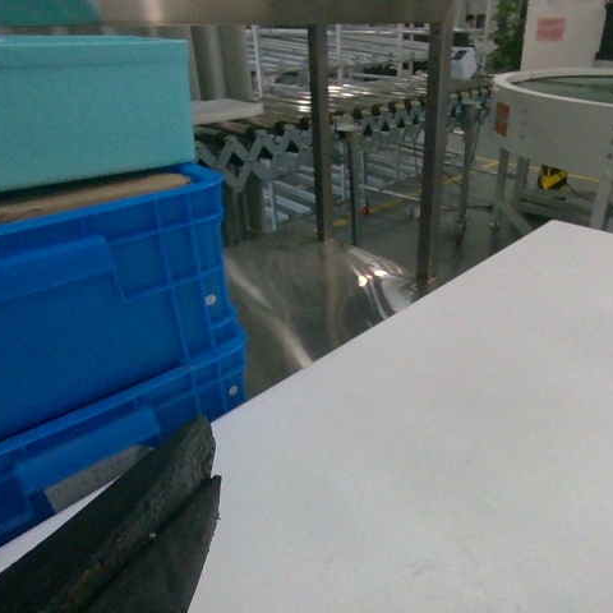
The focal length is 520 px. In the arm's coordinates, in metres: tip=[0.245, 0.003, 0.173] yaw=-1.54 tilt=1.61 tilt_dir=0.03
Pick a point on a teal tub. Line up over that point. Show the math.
Teal tub: pixel (68, 107)
Where the gripper would land: below the picture
Gap right in the picture ≈ -0.254 m
Gap up in the picture ≈ 0.354 m
Picture right, in the arm's axes = (cos(yaw), sin(yaw)) = (cos(-1.54), sin(-1.54)) = (0.031, -1.000)
Picture up, in the arm's axes = (-sin(yaw), cos(yaw)) = (1.000, 0.031)
Move = gap right × picture right + gap up × picture up = -0.254 × (0.031, -1.000) + 0.354 × (1.000, 0.031) = (0.346, 0.265) m
New position = tip + move = (0.245, 0.003) + (0.346, 0.265) = (0.591, 0.268) m
Distance to move = √(0.346² + 0.265²) = 0.436 m
Lined up before the move (within 0.02 m)? 0.436 ≥ 0.02, so no
